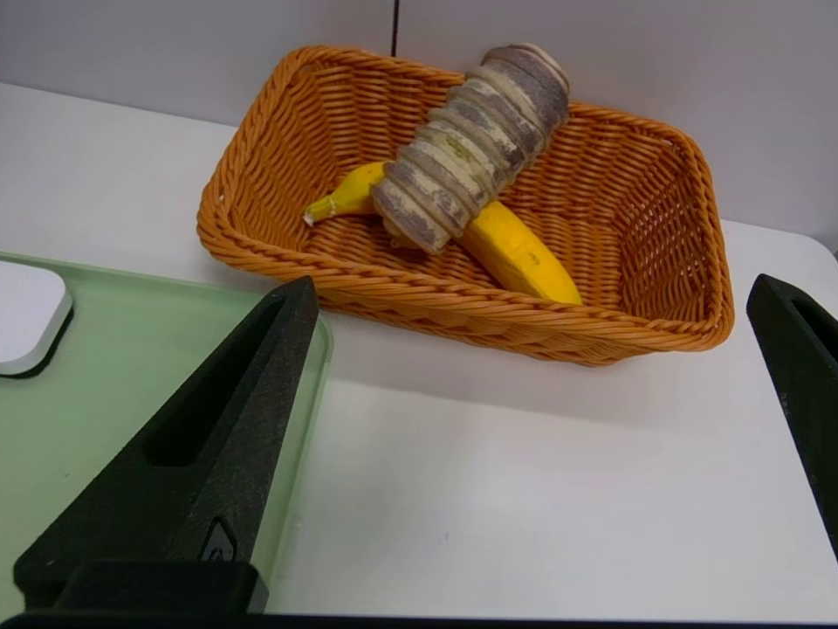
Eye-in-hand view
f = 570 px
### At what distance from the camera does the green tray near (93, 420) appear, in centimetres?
30.0 centimetres

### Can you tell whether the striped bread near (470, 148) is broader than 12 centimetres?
No

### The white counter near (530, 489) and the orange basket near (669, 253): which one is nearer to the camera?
The white counter

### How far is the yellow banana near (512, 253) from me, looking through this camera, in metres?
0.363 metres

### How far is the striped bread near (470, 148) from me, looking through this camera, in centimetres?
34.2 centimetres

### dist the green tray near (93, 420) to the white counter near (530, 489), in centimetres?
24.0 centimetres

